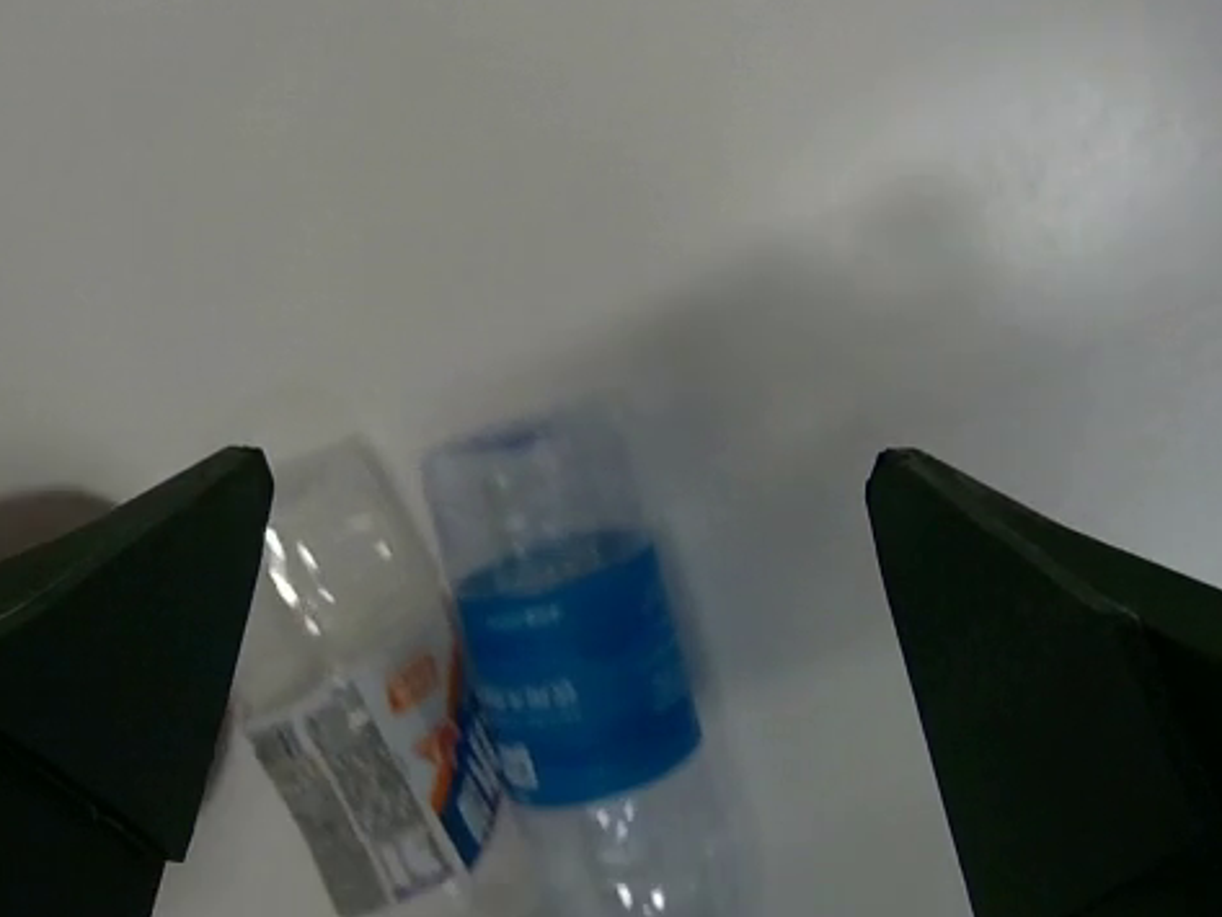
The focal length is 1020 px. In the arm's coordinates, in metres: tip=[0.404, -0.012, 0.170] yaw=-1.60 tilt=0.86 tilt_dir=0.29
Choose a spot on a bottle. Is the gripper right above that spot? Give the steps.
Bottle: at (533, 499)
Where the gripper would land: (769, 358)
Error right in the picture ≈ -0.081 m
Error up in the picture ≈ -0.050 m
Picture right, in the arm's axes = (cos(yaw), sin(yaw)) = (cos(-1.60), sin(-1.60)) = (-0.029, -1.000)
Picture up, in the arm's axes = (-sin(yaw), cos(yaw)) = (1.000, -0.029)
Move = error right * picture right + error up * picture up = -0.081 * (-0.029, -1.000) + (-0.050) * (1.000, -0.029) = (-0.048, 0.082) m
Target = tip + move = (0.404, -0.012) + (-0.048, 0.082) = (0.356, 0.070) m
Length of the move = sqrt((-0.048)^2 + 0.082^2) = 0.095 m
Lined up (within 0.02 m)? 0.095 >= 0.02, so no
